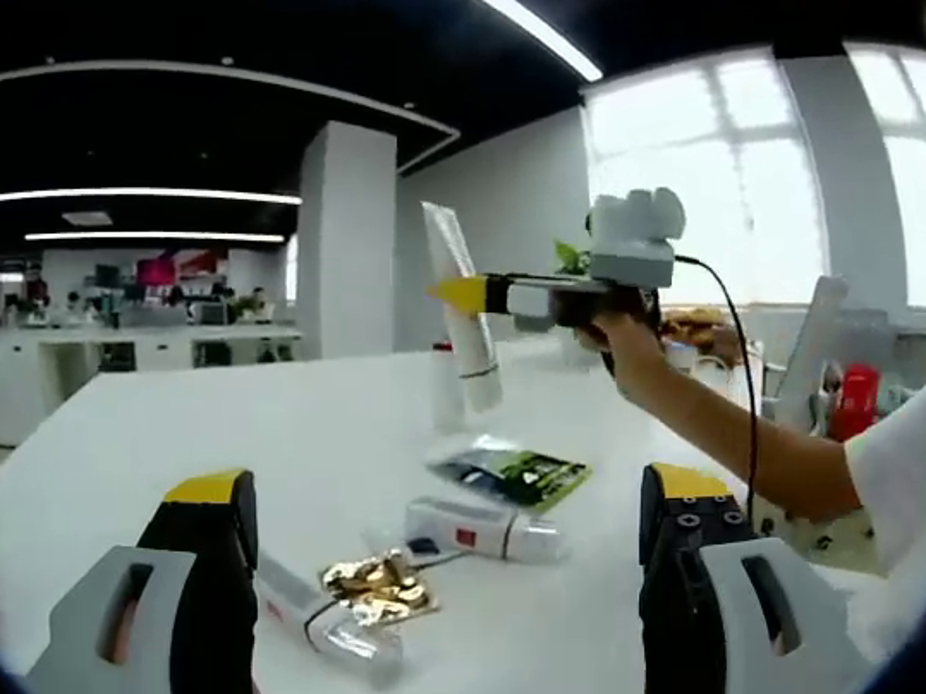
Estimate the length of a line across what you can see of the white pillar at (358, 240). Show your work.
Actual span ≈ 84.2 cm
Edge pixels: (298, 239), (393, 241)
Span in pixels = √((393 − 298)² + (241 − 239)²) = 95 px
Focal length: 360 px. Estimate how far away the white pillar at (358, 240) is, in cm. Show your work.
Depth = focal length × actual span ÷ span in pixels = 360 × 84.2 ÷ 95 = 319.1 cm
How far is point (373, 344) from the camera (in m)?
2.994
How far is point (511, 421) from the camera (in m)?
0.541
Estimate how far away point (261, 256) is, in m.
4.648
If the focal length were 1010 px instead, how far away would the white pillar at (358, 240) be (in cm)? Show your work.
Depth = focal length × actual span ÷ span in pixels = 1010 × 84.2 ÷ 95 = 895.2 cm
